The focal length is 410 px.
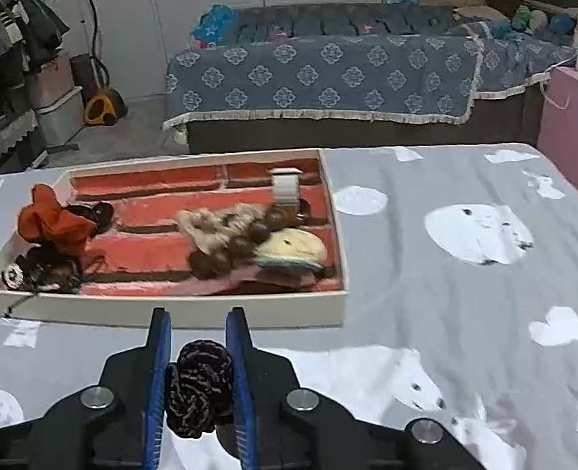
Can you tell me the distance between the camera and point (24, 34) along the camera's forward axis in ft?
6.138

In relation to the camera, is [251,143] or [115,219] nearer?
[115,219]

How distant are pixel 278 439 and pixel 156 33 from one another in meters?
3.637

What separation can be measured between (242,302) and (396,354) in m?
0.114

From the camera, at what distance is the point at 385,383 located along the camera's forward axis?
0.250 metres

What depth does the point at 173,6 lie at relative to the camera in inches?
116.57

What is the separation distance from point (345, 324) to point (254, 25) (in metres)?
2.843

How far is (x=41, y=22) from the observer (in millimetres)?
1943

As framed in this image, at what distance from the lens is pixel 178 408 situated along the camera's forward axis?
10.1cm

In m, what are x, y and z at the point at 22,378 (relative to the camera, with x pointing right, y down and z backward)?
(-0.197, 0.115, -0.252)

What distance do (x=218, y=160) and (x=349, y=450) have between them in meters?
0.442

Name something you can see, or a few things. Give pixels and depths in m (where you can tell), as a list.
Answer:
- dark braided hair tie (201, 385)
- small white band (286, 186)
- desk (492, 368): 0.250 m
- tray (331, 311): 0.290 m
- orange cloth scrunchie (54, 219): 0.321 m

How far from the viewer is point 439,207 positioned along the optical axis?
408 mm

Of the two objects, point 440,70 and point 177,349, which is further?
point 440,70

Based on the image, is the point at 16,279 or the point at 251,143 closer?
the point at 16,279

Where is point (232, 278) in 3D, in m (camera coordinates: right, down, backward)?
(-0.044, 0.033, -0.316)

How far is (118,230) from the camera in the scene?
41.3 cm

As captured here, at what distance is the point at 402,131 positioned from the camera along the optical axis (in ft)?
5.248
